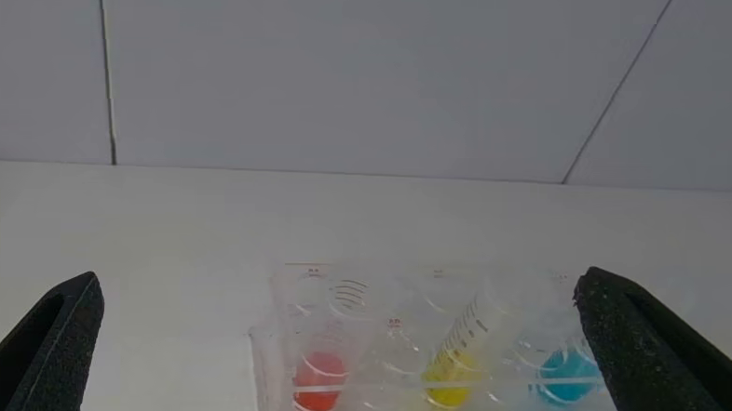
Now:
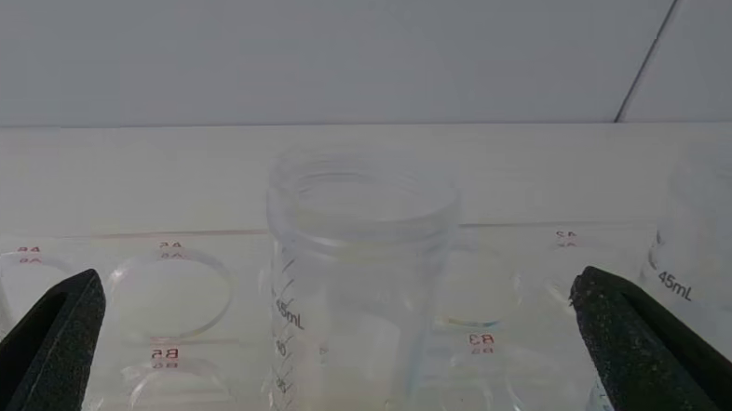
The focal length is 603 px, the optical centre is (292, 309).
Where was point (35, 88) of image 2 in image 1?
[181, 144]
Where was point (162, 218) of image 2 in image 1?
[273, 233]
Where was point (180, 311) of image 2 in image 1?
[298, 288]
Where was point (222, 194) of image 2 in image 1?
[305, 218]
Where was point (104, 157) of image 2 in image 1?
[225, 191]
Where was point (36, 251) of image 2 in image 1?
[204, 251]
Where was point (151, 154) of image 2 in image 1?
[254, 190]
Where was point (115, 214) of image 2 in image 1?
[244, 229]
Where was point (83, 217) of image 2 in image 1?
[225, 230]
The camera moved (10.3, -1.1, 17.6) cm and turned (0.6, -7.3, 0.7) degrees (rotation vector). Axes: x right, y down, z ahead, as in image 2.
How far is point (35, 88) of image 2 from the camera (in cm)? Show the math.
Same point in image 1: (181, 144)
Lens distortion: small
Corrected for the turn = (181, 144) rotated by (-0.6, 7.3, -0.7) degrees = (257, 154)
Parallax in x = 257 - 35 = 222 px
Pixels from centre = 257 - 292 = -35 px
Depth = (focal length * move right - pixels from centre * move ahead) / parallax = (603 * 10.3 - (-35) * 17.6) / 222 = (6210.9 - (-616)) / 222 = 6826.9 / 222 = 30.8 cm
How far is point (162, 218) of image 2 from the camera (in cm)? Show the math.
Same point in image 1: (273, 233)
Lens distortion: small
Corrected for the turn = (273, 233) rotated by (-0.6, 7.3, -0.7) degrees = (349, 239)
Parallax in x = 349 - 162 = 187 px
Pixels from centre = 349 - 292 = 57 px
Depth = (focal length * move right - pixels from centre * move ahead) / parallax = (603 * 10.3 - 57 * 17.6) / 187 = (6210.9 - 1003.2) / 187 = 5207.7 / 187 = 27.8 cm
